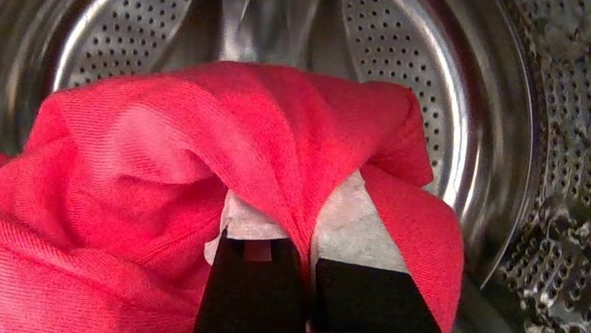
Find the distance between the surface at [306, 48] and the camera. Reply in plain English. The distance between the lens and the surface at [306, 48] is 44 centimetres.
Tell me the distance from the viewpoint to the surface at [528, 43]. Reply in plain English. Along the camera's viewing axis, the surface at [528, 43] is 39 centimetres out.
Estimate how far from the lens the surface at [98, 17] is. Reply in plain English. The surface at [98, 17] is at a depth of 43 centimetres.
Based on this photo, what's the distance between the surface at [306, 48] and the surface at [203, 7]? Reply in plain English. Taking depth into account, the surface at [306, 48] and the surface at [203, 7] are 12 centimetres apart.
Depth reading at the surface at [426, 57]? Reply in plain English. The camera is separated from the surface at [426, 57] by 46 centimetres.
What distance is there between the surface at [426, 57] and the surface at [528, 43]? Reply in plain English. The estimated distance from the surface at [528, 43] to the surface at [426, 57] is 10 centimetres.
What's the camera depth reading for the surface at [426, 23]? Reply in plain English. Measured from the camera, the surface at [426, 23] is 45 centimetres away.
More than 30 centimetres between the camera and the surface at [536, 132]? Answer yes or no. yes
